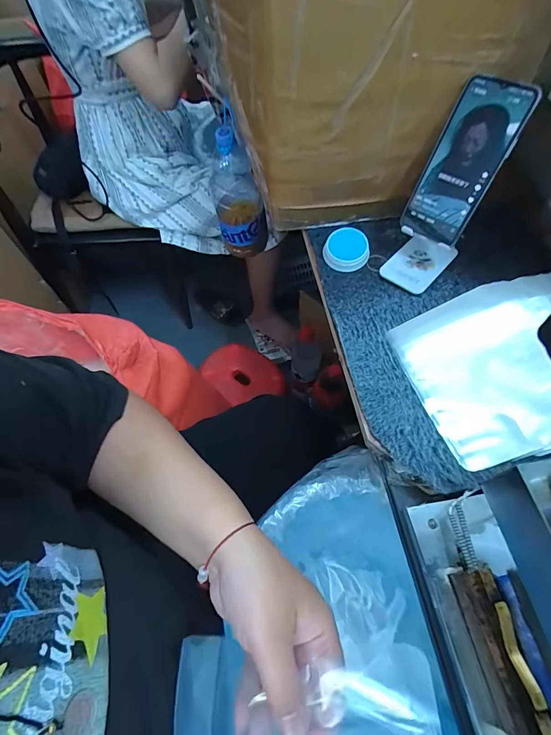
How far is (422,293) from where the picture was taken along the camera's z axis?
474 mm

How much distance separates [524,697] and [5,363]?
44.3 cm

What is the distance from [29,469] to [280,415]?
39.7 centimetres

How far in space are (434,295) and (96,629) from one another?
1.610 ft

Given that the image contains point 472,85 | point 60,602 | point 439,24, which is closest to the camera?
point 60,602

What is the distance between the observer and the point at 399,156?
46.3cm

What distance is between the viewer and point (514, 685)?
0.829 feet

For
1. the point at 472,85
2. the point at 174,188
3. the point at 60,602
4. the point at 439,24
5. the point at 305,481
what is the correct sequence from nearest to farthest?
the point at 60,602, the point at 439,24, the point at 472,85, the point at 305,481, the point at 174,188

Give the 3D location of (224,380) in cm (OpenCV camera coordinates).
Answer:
(-14.8, 3.9, 104.5)

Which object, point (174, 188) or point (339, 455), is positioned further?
point (174, 188)

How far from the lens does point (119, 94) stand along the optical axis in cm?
83.5

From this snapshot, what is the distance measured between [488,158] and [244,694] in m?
0.543

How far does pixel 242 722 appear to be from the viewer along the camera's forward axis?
252 millimetres

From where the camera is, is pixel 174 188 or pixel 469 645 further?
pixel 174 188

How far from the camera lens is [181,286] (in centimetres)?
117.7

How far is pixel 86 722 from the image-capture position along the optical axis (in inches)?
9.12

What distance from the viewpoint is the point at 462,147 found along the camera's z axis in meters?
0.403

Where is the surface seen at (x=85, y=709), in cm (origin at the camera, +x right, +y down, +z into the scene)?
(-12.3, 22.1, 23.4)

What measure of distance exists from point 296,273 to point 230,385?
1.528 ft

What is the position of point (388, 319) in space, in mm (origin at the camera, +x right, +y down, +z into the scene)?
(143, -61, 459)

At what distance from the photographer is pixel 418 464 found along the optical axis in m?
0.360

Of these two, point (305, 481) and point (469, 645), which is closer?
point (469, 645)

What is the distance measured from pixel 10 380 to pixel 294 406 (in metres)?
0.414
